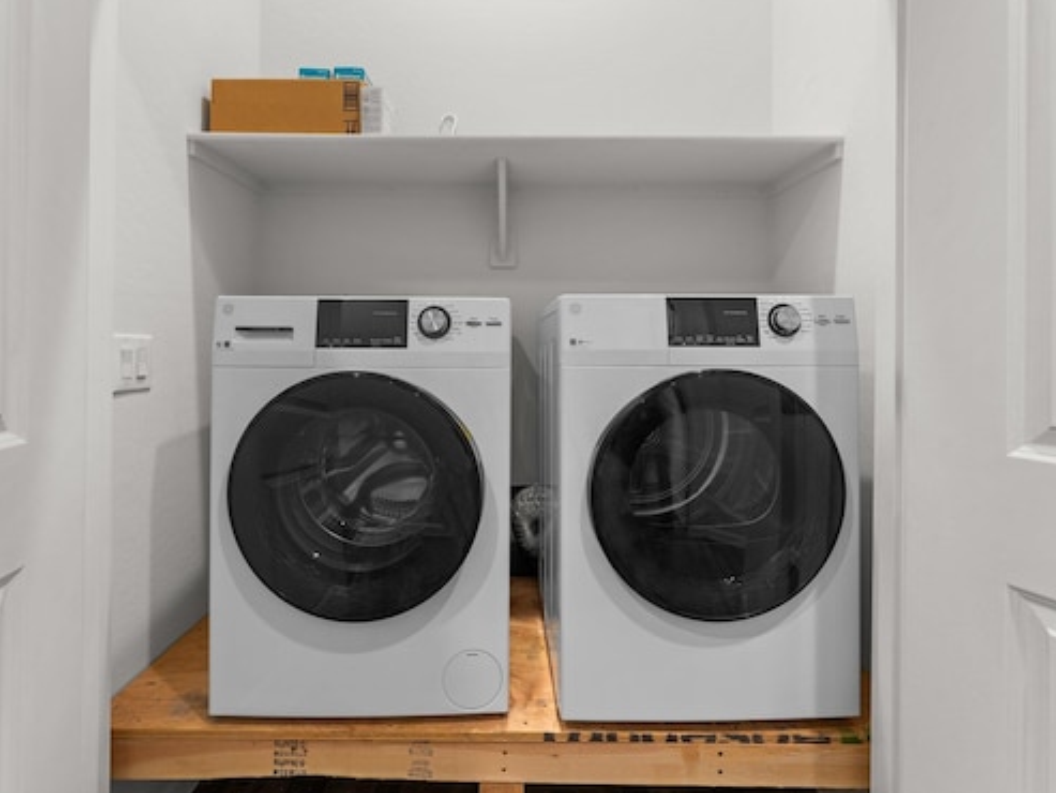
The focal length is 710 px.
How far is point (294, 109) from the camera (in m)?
1.757
